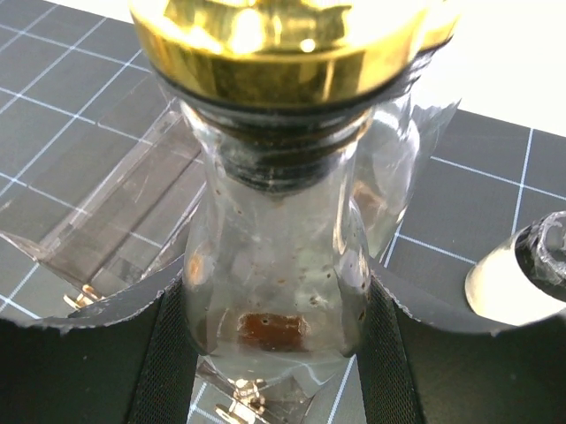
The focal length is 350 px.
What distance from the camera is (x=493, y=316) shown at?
283mm

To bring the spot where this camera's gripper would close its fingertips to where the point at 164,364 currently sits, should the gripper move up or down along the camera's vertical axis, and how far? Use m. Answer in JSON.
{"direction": "down", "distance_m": 0.018}

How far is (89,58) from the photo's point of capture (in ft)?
1.64

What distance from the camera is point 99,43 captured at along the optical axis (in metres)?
0.52

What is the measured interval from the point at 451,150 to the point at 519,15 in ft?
0.46

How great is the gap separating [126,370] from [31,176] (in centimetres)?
43.9

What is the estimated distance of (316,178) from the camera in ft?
0.22

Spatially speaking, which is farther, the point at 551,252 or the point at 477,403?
the point at 551,252

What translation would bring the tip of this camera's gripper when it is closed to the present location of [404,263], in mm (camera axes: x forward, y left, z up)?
(179, -117, -32)

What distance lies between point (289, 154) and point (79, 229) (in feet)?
1.23

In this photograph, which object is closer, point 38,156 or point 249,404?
point 249,404

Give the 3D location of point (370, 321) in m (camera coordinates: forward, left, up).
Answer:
(0.095, -0.024, -0.030)

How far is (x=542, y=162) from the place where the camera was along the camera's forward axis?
1.236 feet

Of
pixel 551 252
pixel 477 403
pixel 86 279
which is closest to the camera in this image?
pixel 477 403

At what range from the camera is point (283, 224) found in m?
0.07

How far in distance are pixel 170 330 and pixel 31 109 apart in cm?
50.9

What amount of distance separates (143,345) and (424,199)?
1.129ft

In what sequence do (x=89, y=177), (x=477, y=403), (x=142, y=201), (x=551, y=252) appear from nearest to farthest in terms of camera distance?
(x=477, y=403), (x=551, y=252), (x=142, y=201), (x=89, y=177)

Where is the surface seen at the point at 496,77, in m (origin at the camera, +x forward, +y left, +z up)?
(0.387, -0.240, 0.152)

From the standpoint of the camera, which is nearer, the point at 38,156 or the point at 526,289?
the point at 526,289

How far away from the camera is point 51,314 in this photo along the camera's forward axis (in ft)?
1.06

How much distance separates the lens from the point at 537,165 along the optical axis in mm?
375

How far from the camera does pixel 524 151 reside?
1.263 feet

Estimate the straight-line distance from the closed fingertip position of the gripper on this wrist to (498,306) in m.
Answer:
0.22

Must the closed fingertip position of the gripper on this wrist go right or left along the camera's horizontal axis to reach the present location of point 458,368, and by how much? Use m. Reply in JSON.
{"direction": "right", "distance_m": 0.029}

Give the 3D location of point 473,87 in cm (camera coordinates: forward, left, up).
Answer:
(40.9, -22.6, 14.8)
